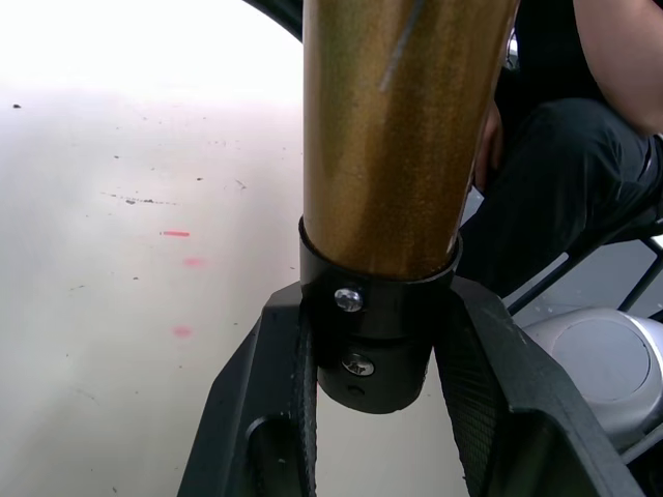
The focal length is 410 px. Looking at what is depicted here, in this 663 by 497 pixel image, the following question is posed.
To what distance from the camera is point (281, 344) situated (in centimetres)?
6.7

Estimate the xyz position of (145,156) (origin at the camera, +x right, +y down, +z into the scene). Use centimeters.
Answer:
(-9.7, -4.5, 20.9)

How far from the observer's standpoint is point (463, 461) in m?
0.073

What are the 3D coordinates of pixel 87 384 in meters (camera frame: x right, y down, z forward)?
(-0.077, 0.044, 0.127)

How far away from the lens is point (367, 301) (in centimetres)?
7.1

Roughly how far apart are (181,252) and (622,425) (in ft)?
0.932

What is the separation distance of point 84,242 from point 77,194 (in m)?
0.031

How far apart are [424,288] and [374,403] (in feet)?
0.107

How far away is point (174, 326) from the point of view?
147mm

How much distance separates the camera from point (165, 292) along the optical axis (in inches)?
6.15

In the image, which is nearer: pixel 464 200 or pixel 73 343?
pixel 464 200

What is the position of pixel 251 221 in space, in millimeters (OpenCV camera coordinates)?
(-39, -11, 193)

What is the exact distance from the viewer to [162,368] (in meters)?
0.135

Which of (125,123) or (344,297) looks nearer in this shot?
(344,297)

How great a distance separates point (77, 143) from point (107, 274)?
0.090 metres

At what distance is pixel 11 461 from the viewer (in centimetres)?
10.8

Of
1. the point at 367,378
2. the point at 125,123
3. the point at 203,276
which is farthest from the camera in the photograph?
the point at 125,123

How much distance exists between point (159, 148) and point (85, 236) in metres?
0.070

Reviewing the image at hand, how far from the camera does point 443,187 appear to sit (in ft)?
0.205

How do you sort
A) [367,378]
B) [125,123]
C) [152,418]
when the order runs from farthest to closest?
[125,123], [152,418], [367,378]

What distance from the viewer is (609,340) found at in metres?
0.283

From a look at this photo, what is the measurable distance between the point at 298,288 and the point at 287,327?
0.017 m

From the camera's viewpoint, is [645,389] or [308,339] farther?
[645,389]
